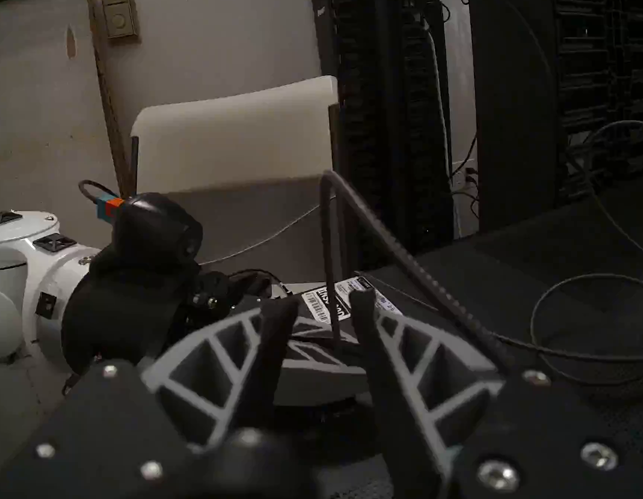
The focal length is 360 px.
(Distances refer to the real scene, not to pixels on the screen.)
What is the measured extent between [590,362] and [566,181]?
31.0 cm

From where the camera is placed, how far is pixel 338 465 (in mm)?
168

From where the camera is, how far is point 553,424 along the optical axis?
0.06 m

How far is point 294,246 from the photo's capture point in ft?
3.87

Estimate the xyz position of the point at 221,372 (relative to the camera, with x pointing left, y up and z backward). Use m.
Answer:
(0.024, -0.029, -0.086)

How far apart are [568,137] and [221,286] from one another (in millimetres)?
440

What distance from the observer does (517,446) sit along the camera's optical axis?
59mm

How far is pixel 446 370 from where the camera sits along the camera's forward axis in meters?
0.09

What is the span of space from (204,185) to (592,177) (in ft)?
2.35

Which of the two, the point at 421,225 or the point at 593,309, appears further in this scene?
the point at 421,225

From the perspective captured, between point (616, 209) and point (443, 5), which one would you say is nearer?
point (616, 209)

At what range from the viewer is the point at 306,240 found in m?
1.19

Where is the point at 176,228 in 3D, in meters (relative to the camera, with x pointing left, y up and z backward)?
(0.072, 0.010, -0.175)

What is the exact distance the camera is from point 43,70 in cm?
70.6

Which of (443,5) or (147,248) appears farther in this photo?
(443,5)

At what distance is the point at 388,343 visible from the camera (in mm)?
94

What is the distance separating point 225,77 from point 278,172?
40.2 centimetres

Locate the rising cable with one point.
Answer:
(393, 242)
